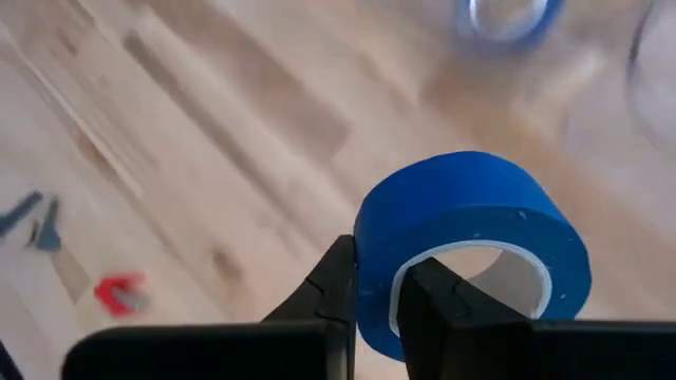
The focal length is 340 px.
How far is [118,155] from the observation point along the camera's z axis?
0.324m

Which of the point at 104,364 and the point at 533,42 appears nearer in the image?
the point at 104,364

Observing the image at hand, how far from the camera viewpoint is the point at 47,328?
342mm

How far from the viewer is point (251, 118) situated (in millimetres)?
285

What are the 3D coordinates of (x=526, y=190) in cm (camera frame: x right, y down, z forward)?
(4.7, 0.0, 8.7)

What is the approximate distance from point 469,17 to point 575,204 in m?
0.145

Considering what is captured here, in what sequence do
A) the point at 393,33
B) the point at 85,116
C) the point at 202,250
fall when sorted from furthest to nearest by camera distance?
the point at 85,116
the point at 202,250
the point at 393,33

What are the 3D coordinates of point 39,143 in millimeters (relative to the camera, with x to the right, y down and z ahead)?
(-321, -49, 356)

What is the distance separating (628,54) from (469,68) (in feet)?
0.307

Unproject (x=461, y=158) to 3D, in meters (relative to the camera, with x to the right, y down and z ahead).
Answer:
(0.033, -0.009, 0.095)

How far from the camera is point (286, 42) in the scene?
27.8cm

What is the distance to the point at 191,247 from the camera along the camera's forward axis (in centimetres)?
29.7

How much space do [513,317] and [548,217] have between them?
0.033 metres

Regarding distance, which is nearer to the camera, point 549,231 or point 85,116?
point 549,231

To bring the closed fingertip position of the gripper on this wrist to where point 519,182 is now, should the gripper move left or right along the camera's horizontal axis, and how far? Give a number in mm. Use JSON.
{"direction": "right", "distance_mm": 35}

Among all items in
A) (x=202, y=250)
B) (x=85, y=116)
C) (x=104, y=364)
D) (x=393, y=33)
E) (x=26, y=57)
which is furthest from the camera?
(x=26, y=57)

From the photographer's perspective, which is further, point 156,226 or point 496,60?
point 156,226

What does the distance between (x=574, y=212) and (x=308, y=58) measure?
0.219m

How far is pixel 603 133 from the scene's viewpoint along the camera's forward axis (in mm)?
213

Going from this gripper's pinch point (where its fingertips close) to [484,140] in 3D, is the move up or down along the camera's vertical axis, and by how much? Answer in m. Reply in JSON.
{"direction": "up", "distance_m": 0.052}

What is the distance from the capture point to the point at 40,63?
360 mm

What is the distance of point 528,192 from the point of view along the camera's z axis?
0.086 m

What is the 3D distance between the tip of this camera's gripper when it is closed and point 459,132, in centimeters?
15.8

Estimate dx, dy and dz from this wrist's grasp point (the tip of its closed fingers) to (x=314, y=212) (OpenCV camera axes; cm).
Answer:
(-3.3, -0.1, 15.7)

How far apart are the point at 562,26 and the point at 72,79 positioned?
43.9 cm

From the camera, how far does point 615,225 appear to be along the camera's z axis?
210 millimetres

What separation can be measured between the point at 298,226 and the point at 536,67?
0.202 meters
